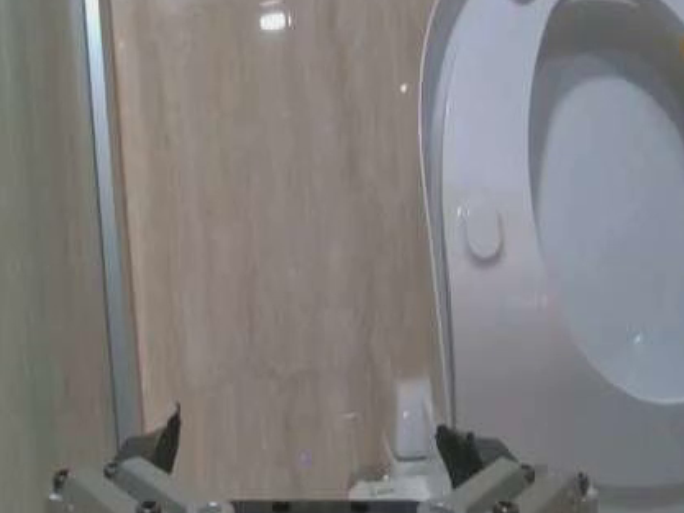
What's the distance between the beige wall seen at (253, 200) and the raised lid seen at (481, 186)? Roughly 404 mm.
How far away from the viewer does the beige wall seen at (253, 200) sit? I'd estimate 801 mm.
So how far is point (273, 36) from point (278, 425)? approx 448 mm
